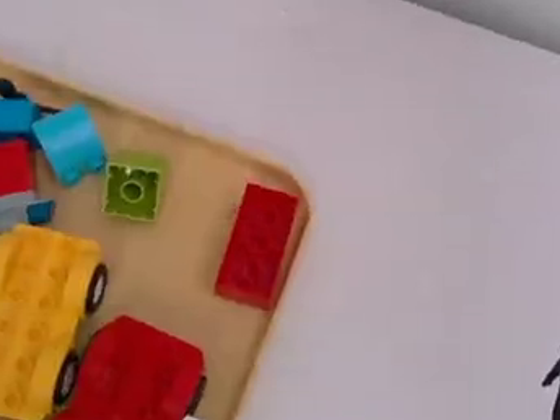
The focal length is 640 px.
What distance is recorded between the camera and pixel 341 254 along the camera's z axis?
15.21 inches

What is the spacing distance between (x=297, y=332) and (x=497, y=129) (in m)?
0.199

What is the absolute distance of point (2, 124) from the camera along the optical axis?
1.163ft

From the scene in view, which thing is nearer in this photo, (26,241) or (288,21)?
(26,241)

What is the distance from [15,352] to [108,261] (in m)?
0.072

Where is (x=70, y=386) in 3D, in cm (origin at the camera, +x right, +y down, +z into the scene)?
(-10.5, 8.8, 32.0)

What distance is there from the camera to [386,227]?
0.397 m

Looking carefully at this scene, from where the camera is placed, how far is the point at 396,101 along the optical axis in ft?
1.430

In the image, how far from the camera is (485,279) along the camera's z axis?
15.42 inches

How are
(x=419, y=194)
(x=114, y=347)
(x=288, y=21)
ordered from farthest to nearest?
(x=288, y=21)
(x=419, y=194)
(x=114, y=347)

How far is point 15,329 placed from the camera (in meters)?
0.318

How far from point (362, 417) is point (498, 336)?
0.095 m

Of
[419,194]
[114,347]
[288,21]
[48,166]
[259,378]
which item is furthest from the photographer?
[288,21]

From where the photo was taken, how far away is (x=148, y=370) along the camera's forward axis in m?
0.316

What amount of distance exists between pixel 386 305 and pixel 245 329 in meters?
0.084

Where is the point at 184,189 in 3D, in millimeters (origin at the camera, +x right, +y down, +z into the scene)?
(-58, -13, 387)

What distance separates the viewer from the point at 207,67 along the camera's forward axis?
16.87 inches

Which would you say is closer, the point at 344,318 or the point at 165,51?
the point at 344,318

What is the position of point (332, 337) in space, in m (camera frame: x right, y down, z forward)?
(0.029, 0.071, 0.366)

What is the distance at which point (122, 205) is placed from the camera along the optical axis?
1.199 feet

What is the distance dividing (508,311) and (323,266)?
0.368ft

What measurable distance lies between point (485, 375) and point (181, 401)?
0.173 meters

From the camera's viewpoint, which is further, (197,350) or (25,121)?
(25,121)
